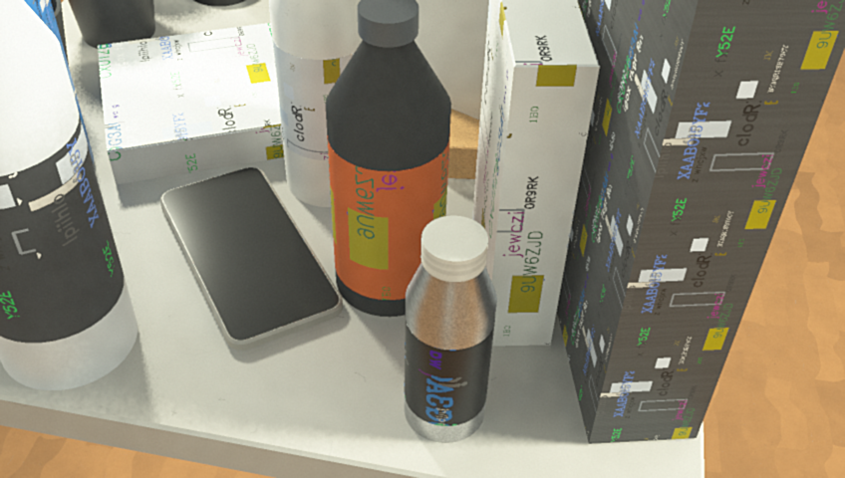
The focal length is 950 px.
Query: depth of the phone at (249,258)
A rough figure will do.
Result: Close to 23in.
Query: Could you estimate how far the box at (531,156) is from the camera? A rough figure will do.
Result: The depth is 18in.
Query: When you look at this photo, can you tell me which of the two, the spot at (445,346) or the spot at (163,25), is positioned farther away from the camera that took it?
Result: The spot at (163,25) sits farther back.
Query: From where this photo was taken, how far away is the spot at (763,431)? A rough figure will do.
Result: I'd say 64in.
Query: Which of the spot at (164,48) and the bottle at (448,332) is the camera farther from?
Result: That would be the spot at (164,48).
